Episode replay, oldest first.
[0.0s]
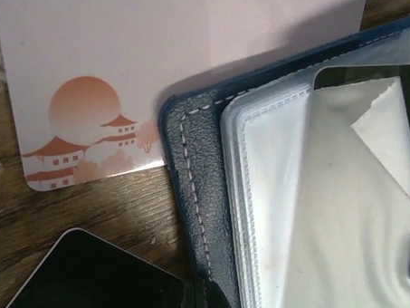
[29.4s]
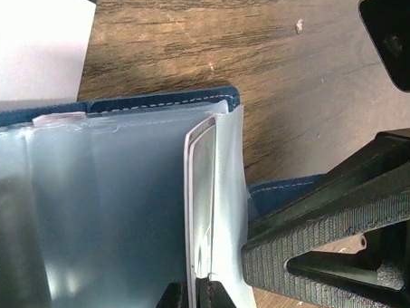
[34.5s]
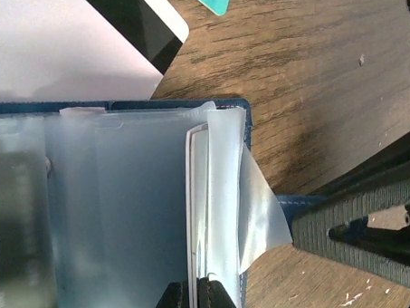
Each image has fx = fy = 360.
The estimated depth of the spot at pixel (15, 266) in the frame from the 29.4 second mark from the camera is 2.9in.
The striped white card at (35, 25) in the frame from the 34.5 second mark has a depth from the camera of 3.3in.
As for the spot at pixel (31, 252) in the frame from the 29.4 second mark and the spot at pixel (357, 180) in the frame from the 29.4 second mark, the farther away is the spot at pixel (357, 180) in the frame from the 29.4 second mark.
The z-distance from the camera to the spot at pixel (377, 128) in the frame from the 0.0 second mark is 3.3in.
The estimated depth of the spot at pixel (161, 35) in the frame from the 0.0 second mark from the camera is 2.6in.
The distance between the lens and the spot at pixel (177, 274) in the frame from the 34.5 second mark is 4.2in.
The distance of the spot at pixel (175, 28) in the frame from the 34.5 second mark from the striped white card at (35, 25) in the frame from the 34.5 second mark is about 1.7in.
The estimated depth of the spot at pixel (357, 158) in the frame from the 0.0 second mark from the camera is 3.4in.
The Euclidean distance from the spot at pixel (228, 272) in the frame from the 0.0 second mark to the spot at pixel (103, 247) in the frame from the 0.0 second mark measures 1.4in.
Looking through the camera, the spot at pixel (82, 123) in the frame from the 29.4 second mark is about 3.3in away.
